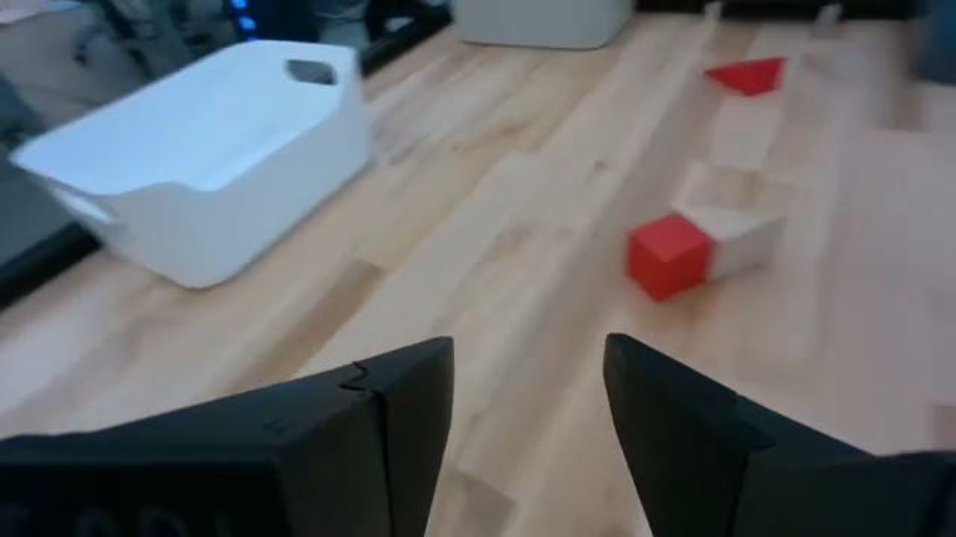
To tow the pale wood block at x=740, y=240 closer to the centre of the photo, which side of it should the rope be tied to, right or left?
left
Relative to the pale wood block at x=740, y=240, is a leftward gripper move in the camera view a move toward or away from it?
away from
